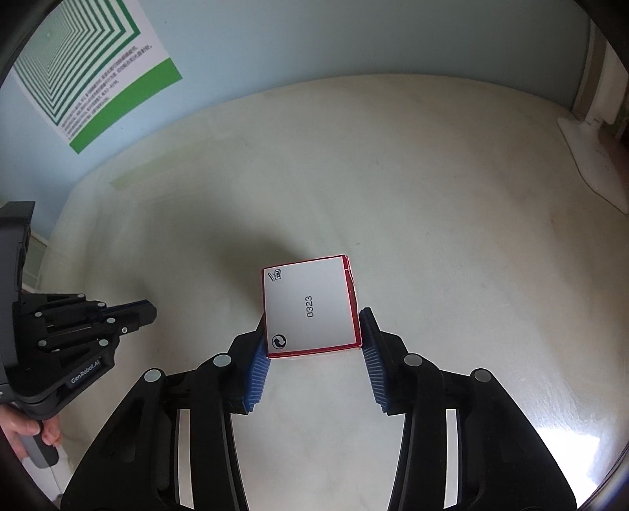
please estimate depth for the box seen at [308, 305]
It's about 9.8 centimetres away.
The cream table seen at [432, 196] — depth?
Looks like 16.4 centimetres.
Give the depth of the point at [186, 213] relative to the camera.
Somewhere near 21.0 centimetres.
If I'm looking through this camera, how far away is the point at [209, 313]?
Its depth is about 16.2 centimetres.
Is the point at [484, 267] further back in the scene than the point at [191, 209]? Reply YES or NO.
NO
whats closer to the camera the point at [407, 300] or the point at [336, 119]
It's the point at [407, 300].
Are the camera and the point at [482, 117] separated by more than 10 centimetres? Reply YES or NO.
YES
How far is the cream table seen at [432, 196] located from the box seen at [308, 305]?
12.9 centimetres or so.
